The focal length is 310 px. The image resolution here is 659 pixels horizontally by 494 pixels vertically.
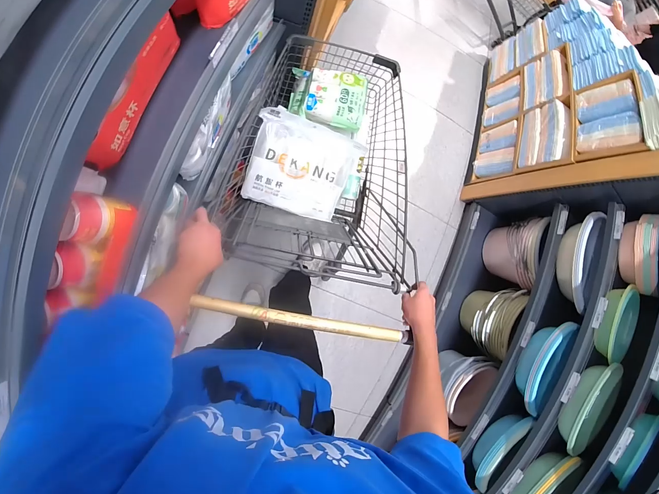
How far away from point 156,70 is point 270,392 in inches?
24.19

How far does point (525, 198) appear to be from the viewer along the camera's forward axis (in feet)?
4.293

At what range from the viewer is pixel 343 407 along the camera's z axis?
1799mm

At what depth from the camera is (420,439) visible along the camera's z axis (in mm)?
408

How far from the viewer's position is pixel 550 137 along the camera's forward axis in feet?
3.657

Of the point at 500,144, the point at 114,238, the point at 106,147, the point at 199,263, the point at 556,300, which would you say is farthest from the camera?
the point at 500,144

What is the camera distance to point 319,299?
5.392ft

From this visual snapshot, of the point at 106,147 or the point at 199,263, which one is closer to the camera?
the point at 106,147

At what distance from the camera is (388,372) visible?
5.801 ft

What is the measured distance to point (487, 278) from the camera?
175.0cm

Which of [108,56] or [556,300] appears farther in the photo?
[556,300]

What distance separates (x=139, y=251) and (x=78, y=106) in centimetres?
33.9

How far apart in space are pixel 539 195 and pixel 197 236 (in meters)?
1.427

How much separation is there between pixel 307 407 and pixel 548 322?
3.687 feet

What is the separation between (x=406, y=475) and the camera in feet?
0.954

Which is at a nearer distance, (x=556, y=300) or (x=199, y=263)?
(x=199, y=263)

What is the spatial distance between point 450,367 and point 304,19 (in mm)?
1662

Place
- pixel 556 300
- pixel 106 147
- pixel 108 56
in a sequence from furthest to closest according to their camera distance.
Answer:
pixel 556 300 > pixel 106 147 > pixel 108 56

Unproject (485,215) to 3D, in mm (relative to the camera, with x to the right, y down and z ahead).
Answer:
(908, -186, 1641)

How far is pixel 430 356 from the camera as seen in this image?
55.4 cm

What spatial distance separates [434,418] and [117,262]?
0.599 metres

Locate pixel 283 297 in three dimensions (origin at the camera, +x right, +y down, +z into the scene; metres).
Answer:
(-0.199, 0.224, 1.362)

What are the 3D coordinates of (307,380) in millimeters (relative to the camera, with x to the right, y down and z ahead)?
(-43, 307, 680)
